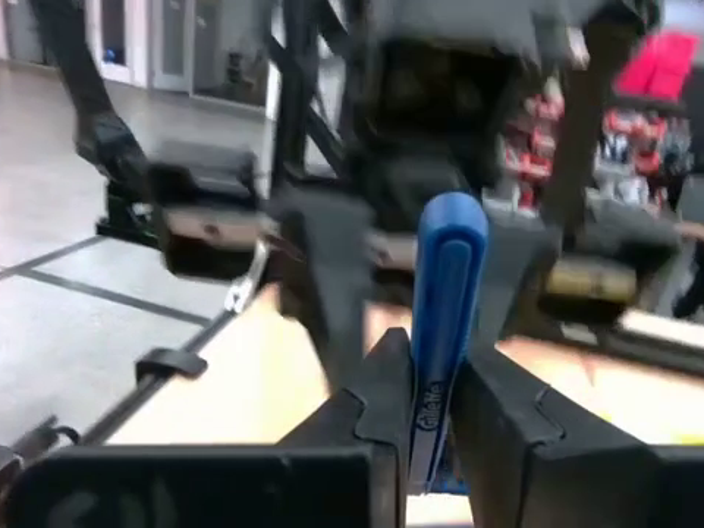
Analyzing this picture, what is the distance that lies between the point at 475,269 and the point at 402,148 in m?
0.10

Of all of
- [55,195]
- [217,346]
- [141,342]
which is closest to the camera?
[217,346]

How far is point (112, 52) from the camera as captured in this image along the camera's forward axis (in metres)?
4.98

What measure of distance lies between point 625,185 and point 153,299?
2155 mm

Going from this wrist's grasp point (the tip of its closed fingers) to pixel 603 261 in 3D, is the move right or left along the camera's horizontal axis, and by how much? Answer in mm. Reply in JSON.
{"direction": "right", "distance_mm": 75}

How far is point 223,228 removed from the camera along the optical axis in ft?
0.57

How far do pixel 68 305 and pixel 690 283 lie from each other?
9.659ft

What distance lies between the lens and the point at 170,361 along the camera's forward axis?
453mm

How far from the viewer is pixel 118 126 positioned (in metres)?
0.64

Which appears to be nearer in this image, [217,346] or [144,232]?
[217,346]

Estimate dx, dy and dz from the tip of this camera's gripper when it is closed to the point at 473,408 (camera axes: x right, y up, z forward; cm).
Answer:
(0.4, -0.5, -3.0)

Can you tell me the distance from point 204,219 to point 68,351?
192.0 cm

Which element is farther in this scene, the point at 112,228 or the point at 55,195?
the point at 55,195

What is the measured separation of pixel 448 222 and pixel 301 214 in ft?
0.28

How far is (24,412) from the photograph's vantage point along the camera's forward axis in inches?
58.42

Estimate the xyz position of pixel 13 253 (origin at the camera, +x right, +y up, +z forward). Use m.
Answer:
(-1.662, 0.054, 2.416)

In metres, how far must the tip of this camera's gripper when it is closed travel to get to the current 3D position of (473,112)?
0.09

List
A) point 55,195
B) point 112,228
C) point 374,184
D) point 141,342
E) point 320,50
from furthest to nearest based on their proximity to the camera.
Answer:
point 55,195, point 141,342, point 112,228, point 320,50, point 374,184

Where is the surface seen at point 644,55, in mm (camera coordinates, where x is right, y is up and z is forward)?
(1183, 845, 1840)

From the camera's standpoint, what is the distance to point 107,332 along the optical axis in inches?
76.24

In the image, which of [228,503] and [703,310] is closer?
[228,503]

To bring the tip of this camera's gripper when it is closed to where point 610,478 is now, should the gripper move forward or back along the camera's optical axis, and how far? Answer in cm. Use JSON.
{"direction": "back", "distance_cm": 6.9}

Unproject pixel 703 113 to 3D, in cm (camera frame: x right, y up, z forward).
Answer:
(281.2, 120.5, 361.1)

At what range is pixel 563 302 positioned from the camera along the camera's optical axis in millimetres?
176

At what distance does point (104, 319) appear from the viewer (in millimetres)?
2020

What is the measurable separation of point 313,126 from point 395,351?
1.758 ft

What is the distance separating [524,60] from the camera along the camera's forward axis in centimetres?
14.3
